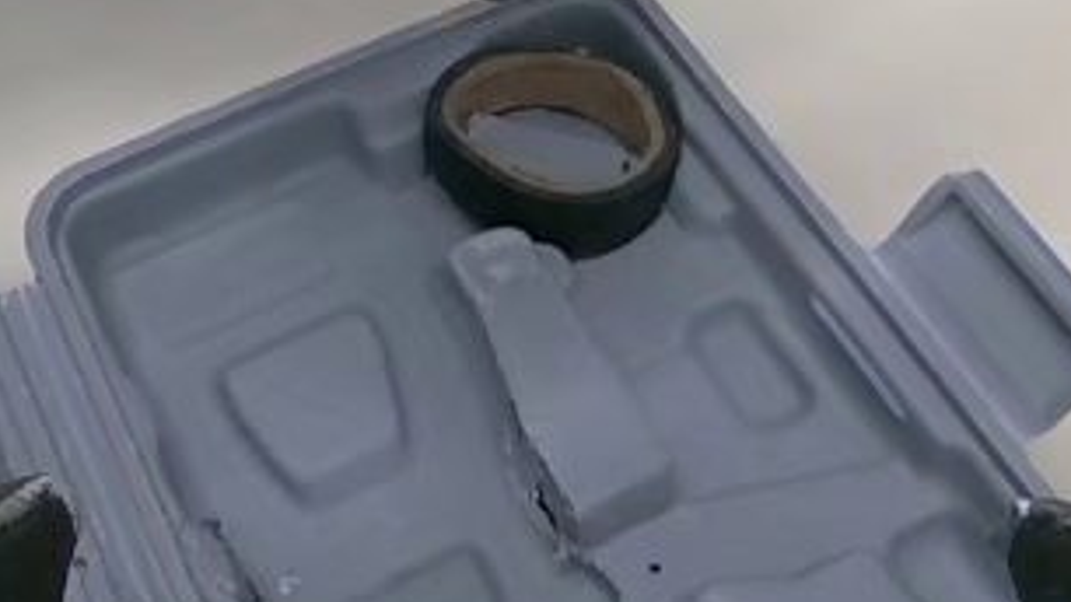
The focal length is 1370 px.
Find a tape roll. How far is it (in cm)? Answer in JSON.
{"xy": [575, 218], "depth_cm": 23.1}
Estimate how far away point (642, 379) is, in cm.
22.6
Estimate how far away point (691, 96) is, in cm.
23.9
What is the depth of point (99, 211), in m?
0.238
